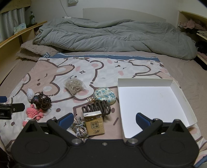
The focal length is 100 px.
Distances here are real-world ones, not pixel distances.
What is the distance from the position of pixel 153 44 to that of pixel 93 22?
2.406 feet

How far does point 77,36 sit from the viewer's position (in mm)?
732

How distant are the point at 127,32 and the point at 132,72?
53.5 cm

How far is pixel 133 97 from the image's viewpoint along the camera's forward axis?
0.404 meters

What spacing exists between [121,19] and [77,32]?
1.834 feet

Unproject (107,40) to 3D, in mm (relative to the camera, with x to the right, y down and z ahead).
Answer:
(16, -425, 753)

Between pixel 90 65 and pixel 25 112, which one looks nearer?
pixel 25 112

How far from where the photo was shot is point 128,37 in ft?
2.481

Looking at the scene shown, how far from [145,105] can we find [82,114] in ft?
0.833

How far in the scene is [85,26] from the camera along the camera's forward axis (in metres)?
0.872

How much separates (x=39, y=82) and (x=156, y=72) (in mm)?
718

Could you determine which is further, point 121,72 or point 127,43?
point 127,43

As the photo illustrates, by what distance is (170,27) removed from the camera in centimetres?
82.4

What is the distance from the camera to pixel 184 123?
287 mm

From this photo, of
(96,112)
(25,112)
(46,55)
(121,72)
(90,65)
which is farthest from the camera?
(46,55)

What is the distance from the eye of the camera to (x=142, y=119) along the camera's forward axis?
108 millimetres

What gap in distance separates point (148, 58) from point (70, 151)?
78.0 centimetres

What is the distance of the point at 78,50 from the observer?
766 mm

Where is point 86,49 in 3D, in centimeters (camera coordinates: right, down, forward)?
(-17.0, -34.2, 76.5)

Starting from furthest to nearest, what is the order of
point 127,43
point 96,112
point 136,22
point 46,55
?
point 136,22 → point 127,43 → point 46,55 → point 96,112

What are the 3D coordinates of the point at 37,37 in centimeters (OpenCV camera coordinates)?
(-57.8, -44.5, 57.2)

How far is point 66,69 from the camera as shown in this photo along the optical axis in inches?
22.12

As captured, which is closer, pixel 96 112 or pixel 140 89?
pixel 96 112
